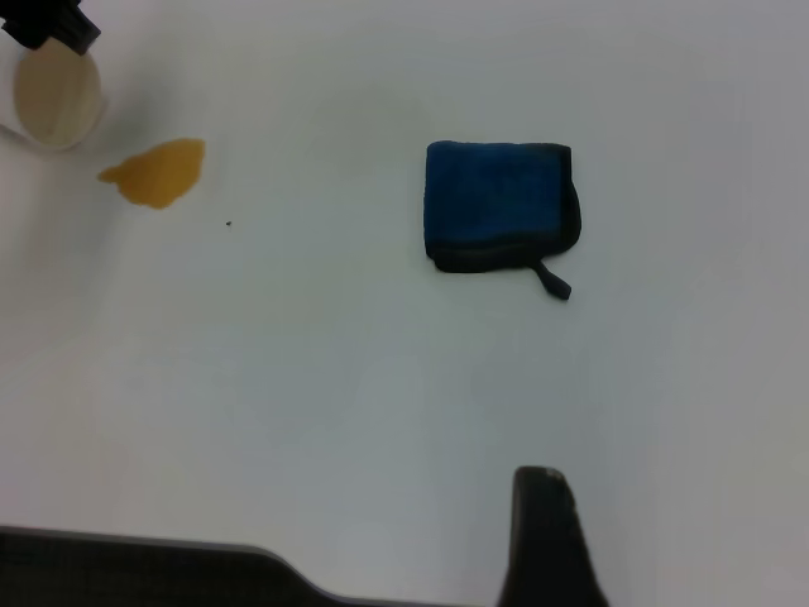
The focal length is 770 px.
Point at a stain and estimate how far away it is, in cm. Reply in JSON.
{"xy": [158, 176], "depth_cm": 62.0}
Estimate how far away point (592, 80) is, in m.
0.665
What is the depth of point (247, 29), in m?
0.708
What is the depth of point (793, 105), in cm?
64.5
